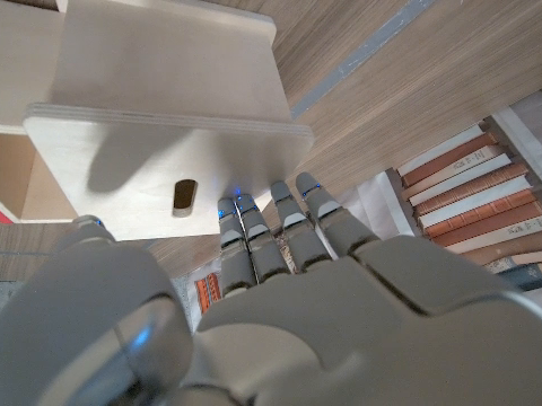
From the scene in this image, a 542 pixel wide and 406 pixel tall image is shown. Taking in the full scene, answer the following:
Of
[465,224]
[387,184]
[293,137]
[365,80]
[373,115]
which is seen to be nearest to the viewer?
[293,137]

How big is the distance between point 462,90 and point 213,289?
0.734 m

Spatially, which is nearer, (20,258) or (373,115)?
(373,115)

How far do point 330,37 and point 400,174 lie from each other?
311 millimetres

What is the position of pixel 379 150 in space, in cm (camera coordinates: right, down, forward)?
(16.6, -7.5, 41.7)

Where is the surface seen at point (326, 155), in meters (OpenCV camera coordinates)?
(0.080, -0.065, 0.389)

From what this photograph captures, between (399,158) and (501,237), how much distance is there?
0.540 feet

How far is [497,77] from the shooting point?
0.342m

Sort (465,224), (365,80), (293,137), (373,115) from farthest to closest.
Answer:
(465,224)
(373,115)
(365,80)
(293,137)

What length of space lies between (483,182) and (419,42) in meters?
0.239

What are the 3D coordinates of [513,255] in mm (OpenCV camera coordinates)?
(313, 64, 369)

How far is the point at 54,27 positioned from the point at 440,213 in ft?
1.642

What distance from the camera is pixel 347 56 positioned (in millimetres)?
252

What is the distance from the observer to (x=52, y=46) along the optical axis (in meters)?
0.139

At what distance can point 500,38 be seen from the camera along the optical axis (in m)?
0.292

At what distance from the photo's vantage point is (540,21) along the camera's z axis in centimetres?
28.8

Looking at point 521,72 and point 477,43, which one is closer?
point 477,43

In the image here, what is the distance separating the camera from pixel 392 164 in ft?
1.521

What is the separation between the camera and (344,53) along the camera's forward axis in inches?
9.77

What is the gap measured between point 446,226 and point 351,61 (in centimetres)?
29.5

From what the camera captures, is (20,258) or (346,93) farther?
(20,258)

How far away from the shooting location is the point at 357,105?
31.4 cm

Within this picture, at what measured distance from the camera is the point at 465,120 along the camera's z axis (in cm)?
40.5
